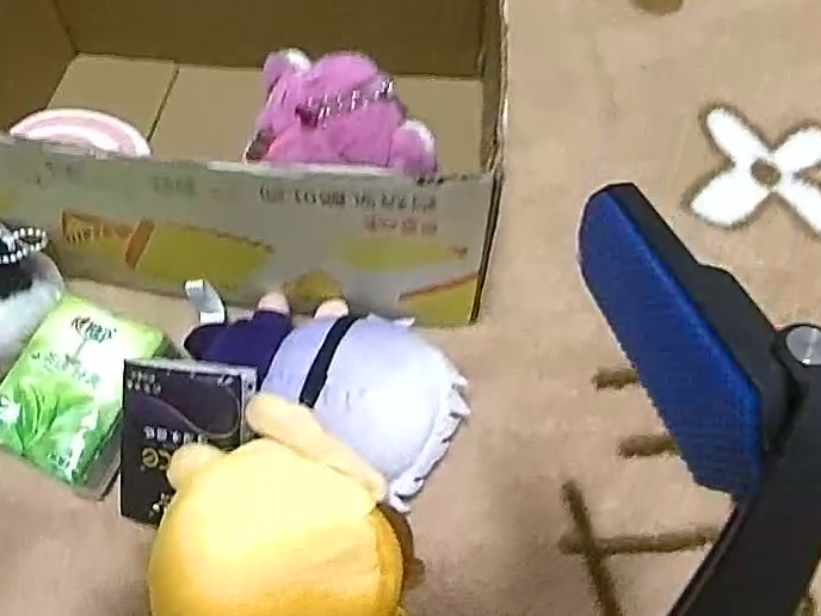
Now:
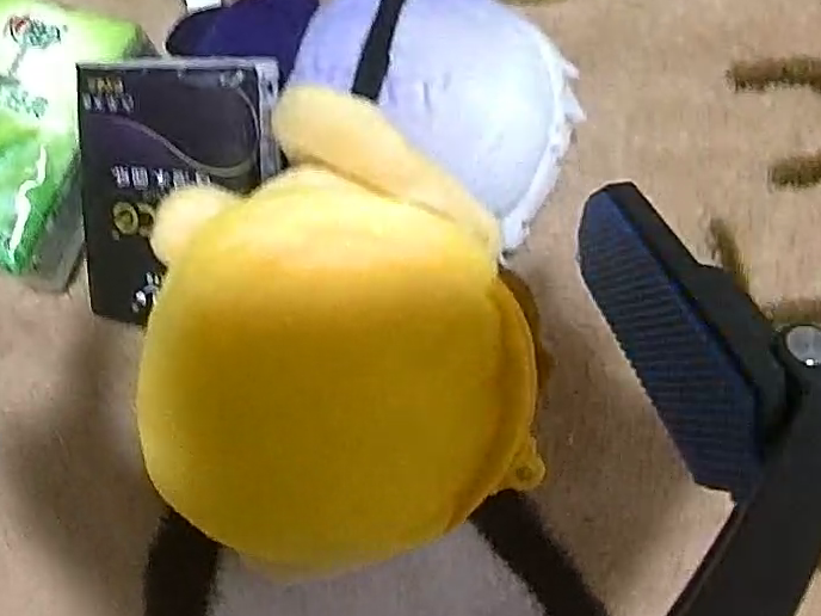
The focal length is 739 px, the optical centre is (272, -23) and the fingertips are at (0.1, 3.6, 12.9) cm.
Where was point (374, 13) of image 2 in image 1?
[320, 345]
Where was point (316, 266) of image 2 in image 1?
[263, 497]
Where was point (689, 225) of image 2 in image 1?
[544, 480]
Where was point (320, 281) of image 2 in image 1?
[265, 505]
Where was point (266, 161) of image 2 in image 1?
[243, 431]
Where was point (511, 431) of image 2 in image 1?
[385, 608]
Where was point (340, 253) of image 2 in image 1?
[278, 491]
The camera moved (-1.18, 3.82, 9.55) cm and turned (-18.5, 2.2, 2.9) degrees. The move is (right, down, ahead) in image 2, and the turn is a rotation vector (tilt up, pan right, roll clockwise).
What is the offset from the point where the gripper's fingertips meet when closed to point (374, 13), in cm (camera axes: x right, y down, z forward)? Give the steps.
In image 1: (320, 345)
Lens distortion: too large to triangulate
Depth by eye ≈ 16.8 cm
Right of the camera = (x - centre x) × depth / focal length = (374 - 272) × 16.8 / 739 = 2.3 cm
Down from the camera = (y - centre y) × depth / focal length = (13 - (-23)) × 16.8 / 739 = 0.8 cm
From the fingertips = (right, down, depth) - fingertips = (2.3, 0.8, 16.8) - (0.1, 3.6, 12.9) = (2.2, -2.8, 3.9) cm
Between the fingers? no
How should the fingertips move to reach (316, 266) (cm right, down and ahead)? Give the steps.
In image 1: (263, 497)
Lens distortion: too large to triangulate
Depth by eye ≈ 11.6 cm
Right of the camera ≈ 0.7 cm
Down from the camera ≈ 4.8 cm
From the fingertips = (right, down, depth) - fingertips = (0.7, 4.8, 11.6) - (0.1, 3.6, 12.9) = (0.6, 1.2, -1.3) cm
Between the fingers? yes
